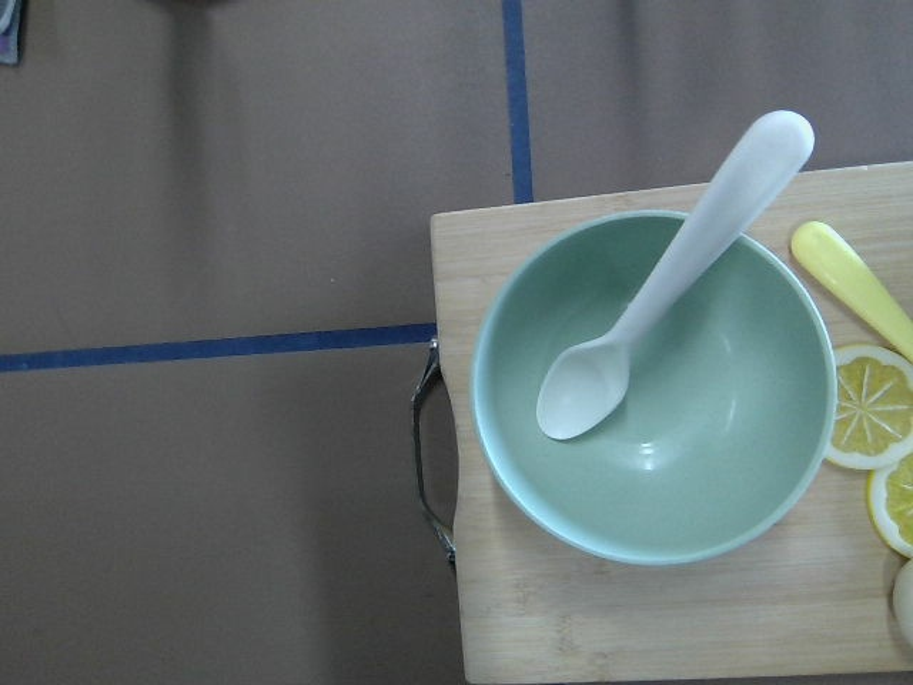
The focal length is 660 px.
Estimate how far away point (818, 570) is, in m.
0.314
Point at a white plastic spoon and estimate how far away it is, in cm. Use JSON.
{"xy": [585, 386], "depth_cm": 29.3}
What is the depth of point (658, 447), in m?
0.300
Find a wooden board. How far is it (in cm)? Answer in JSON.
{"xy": [793, 602], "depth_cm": 31.5}
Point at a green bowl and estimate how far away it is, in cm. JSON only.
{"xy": [708, 450], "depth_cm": 28.7}
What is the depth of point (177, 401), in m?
0.366
